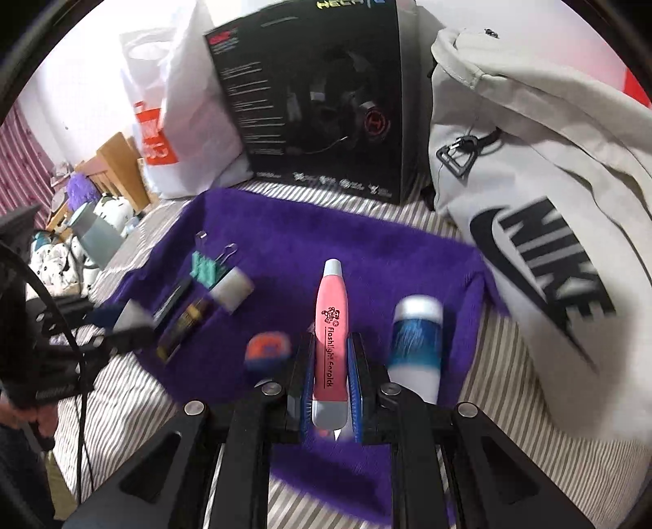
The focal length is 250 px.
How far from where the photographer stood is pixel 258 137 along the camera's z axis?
26.6 centimetres

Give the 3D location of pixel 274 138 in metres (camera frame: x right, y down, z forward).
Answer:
(-0.068, -0.163, 0.259)

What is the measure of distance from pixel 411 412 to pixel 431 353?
8.2 cm

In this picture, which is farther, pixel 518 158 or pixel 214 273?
pixel 214 273

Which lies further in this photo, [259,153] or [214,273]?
[259,153]

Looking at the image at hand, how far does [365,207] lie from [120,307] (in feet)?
0.874

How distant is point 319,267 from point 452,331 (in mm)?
128

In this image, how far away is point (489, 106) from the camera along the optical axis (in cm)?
11.6

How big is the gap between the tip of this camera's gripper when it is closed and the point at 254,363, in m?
0.070

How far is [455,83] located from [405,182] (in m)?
0.138

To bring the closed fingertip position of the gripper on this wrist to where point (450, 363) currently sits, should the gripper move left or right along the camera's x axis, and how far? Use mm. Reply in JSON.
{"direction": "right", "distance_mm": 76}

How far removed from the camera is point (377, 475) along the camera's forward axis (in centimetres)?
12.6

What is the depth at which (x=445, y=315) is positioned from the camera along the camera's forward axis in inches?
6.91

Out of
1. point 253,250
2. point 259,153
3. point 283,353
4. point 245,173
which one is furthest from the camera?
point 245,173

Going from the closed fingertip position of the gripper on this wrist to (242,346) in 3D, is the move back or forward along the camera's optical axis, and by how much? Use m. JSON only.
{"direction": "forward", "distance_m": 0.068}

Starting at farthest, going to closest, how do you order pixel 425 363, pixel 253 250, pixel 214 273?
pixel 253 250 > pixel 214 273 > pixel 425 363

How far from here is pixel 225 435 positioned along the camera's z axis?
2.46 inches

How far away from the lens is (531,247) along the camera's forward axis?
0.118m

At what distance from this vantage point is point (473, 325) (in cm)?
14.8

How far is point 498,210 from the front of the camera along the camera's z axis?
0.138 meters

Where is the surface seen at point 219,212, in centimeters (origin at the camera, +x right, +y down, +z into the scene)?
(-13.8, -7.9, 28.0)

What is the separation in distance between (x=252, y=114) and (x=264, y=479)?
31.7 cm

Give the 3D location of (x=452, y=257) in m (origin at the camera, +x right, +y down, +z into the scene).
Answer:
(0.096, -0.015, 0.182)

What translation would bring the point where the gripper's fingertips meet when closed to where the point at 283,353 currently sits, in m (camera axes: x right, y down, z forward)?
(-0.035, 0.018, 0.040)

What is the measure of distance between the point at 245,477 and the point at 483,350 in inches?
7.41

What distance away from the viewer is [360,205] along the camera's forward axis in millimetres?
278
